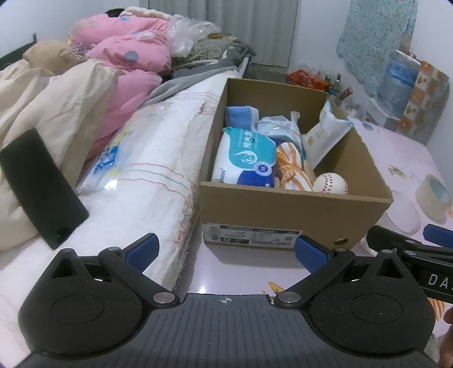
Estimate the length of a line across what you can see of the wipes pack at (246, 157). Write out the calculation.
True span ≈ 7.0 cm
Edges: (217, 153), (275, 162)
Span in pixels = √((275 − 217)² + (162 − 153)²) = 59 px
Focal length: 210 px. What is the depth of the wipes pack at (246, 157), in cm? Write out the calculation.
Distance = focal length × true span / span in pixels = 210 × 7.0 / 59 = 24.9 cm
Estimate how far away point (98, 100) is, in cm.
26.4
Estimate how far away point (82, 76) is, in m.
0.240
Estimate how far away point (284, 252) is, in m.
0.260
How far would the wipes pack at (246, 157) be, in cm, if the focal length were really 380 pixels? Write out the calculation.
Distance = focal length × true span / span in pixels = 380 × 7.0 / 59 = 45.1 cm
